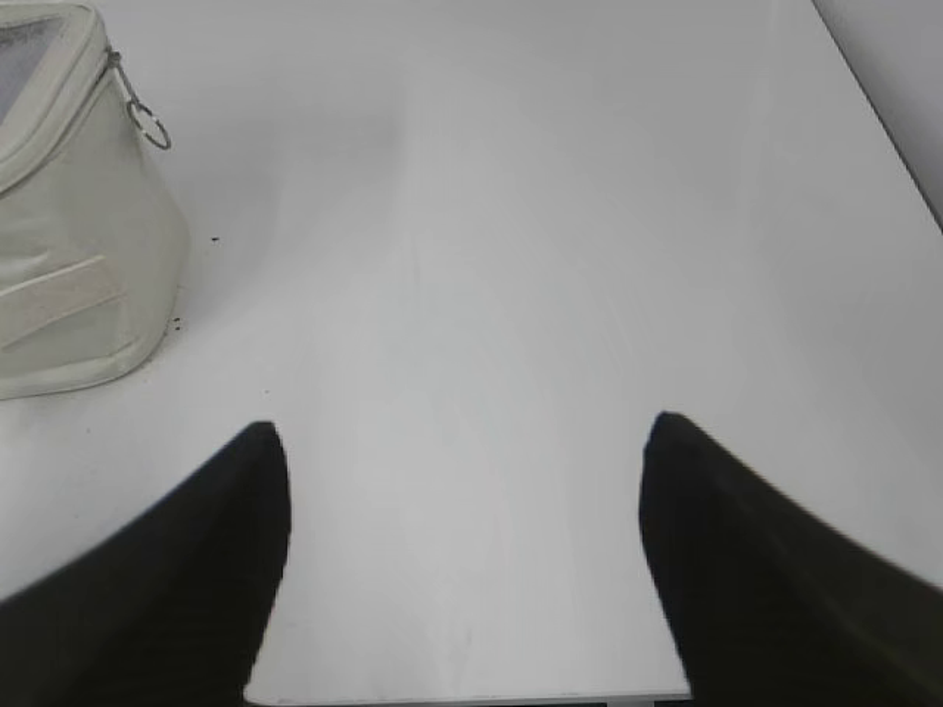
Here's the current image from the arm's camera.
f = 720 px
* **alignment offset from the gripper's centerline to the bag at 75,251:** left 0.168 meters and down 0.029 meters
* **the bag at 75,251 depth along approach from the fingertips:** 0.211 meters
